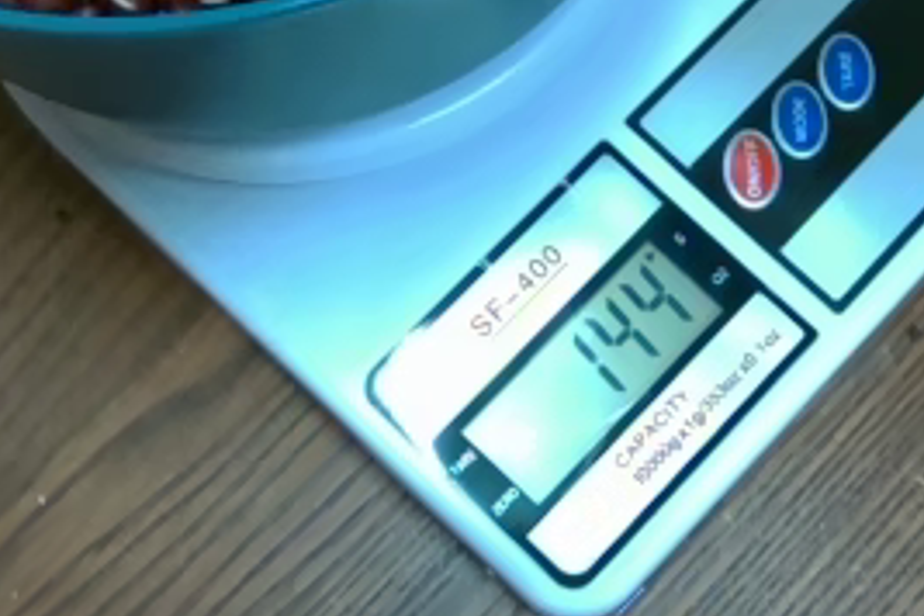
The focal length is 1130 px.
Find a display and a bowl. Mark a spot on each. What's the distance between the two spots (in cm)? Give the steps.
Display: at (603, 354), depth ≈ 21.2 cm
Bowl: at (295, 60), depth ≈ 15.4 cm
Difference in the image plane ≈ 6.0 cm
Depth difference = 21.2 − 15.4 = 5.8 cm
Straight-line distance = √(difference in the image plane² + depth difference²) = √(6.0² + 5.8²) = 8.3 cm
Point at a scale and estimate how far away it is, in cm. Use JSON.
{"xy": [565, 268], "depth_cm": 21.4}
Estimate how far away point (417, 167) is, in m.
0.217
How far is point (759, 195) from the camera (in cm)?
21.8
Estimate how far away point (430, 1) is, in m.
0.149
